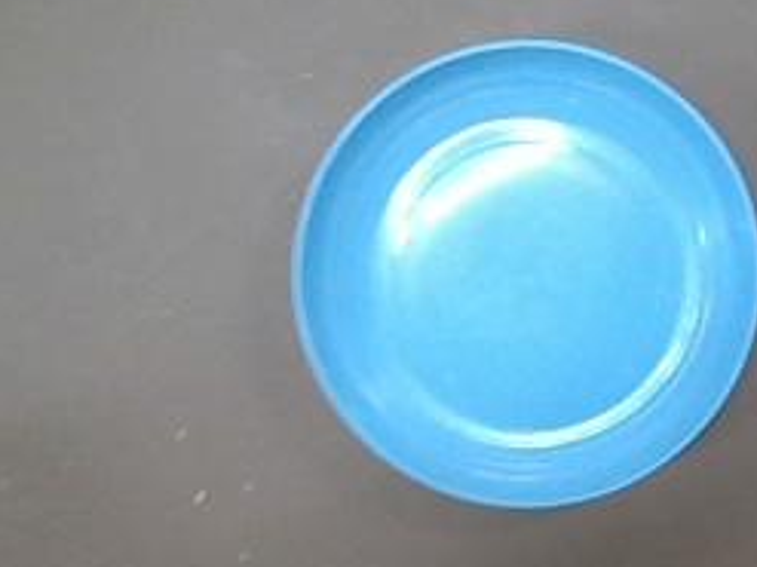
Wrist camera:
If the camera stays put, does the blue plate at <528, 249> need to go right or left to end up horizontally centred?
(A) left
(B) right
A

Is the blue plate at <528, 249> broader than 45 centimeters?
(A) No
(B) Yes
A

